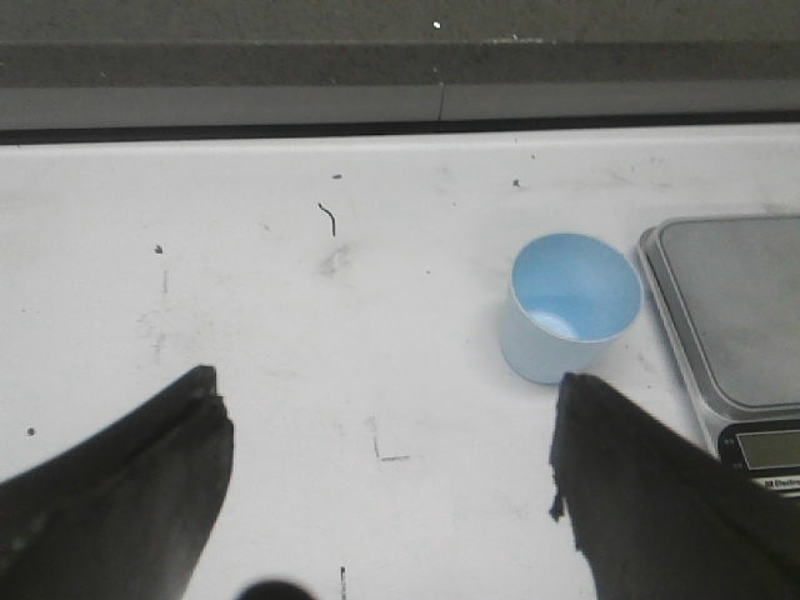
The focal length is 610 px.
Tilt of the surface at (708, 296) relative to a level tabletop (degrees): 3
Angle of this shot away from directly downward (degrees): 32
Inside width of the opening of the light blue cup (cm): 7.2
